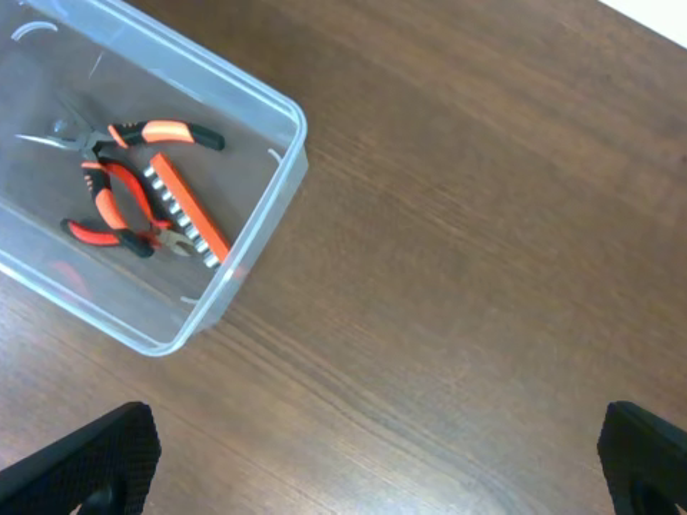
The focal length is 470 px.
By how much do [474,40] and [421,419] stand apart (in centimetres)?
32.9

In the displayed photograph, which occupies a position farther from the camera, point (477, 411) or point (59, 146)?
point (59, 146)

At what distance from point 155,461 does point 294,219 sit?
306 millimetres

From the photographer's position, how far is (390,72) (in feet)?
1.32

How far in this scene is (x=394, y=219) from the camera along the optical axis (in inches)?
15.44

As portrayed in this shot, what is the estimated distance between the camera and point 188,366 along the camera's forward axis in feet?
1.29

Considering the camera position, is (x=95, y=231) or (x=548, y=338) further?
(x=95, y=231)

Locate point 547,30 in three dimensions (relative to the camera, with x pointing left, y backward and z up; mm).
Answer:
(-180, -396, 201)

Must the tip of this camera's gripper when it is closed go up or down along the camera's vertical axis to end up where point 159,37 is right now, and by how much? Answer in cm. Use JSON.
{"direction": "up", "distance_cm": 18.4}

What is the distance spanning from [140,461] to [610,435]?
92 mm

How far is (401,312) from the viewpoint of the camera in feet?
1.27

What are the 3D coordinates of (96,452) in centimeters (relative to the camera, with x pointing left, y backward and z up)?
(4.1, -7.9, -3.2)

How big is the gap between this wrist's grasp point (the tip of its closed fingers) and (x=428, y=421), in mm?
308

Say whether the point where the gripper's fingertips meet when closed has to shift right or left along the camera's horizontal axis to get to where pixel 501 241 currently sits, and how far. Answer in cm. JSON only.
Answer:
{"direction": "right", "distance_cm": 12.9}

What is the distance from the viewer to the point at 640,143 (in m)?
0.39

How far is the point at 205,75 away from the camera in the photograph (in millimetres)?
331

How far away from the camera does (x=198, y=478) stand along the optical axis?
1.269 feet

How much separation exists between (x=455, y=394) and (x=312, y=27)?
0.34 m

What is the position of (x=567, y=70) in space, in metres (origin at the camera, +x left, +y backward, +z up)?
(-0.197, -0.393, 0.164)

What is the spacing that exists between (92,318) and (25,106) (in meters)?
0.24

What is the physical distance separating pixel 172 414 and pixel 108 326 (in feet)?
0.41

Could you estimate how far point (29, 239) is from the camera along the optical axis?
1.338 ft

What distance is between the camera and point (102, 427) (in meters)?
0.08

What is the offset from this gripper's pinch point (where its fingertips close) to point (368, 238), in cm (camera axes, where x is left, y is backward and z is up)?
(-1.6, -29.7, 5.1)

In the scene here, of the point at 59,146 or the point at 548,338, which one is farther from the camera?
the point at 59,146
